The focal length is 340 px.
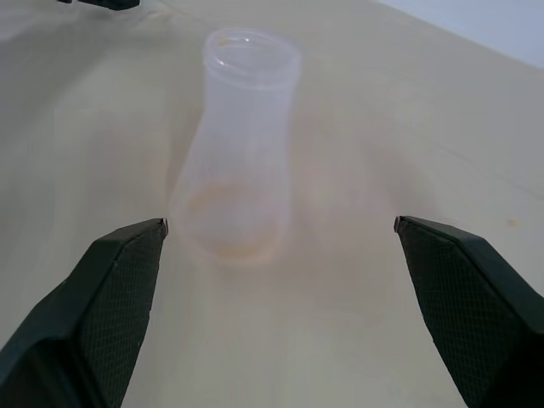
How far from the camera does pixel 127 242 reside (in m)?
0.073

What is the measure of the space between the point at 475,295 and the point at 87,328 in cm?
7.3

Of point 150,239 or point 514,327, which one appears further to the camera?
point 150,239

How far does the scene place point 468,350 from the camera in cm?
6.7

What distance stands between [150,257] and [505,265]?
0.081 m

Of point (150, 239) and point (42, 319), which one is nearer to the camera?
point (42, 319)

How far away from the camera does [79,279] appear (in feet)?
0.207

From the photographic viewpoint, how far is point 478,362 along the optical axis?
2.55 inches

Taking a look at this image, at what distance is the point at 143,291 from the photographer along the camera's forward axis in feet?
0.267

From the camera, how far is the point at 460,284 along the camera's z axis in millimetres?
70

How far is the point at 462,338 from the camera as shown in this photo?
2.73 inches

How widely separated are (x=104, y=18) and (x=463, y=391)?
45.0cm

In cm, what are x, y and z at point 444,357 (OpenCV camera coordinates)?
(4.1, 3.5, 7.6)

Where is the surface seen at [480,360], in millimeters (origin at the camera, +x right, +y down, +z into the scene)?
(41, 31, 64)

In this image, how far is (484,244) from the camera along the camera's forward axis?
7.2 centimetres

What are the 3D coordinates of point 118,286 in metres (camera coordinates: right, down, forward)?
(-0.030, 0.017, 0.067)

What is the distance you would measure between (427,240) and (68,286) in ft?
0.262

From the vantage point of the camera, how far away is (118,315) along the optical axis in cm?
6.7

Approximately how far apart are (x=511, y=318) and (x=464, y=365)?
0.018 metres
